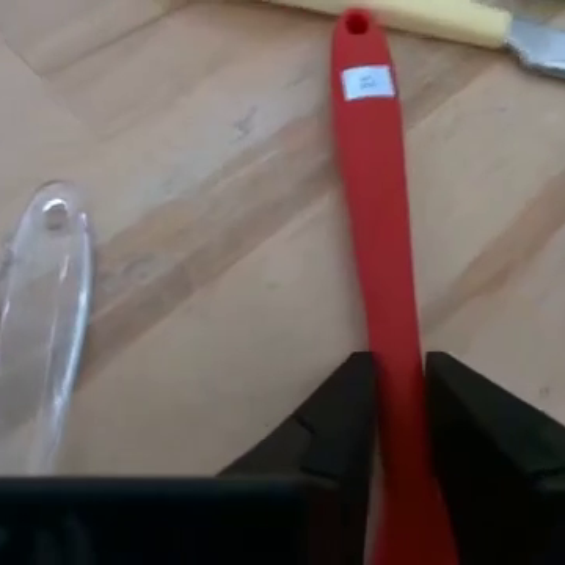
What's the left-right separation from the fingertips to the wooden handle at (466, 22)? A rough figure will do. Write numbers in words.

right: two centimetres

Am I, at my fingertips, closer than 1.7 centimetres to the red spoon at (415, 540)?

no

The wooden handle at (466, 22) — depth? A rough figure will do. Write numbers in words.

fourteen centimetres

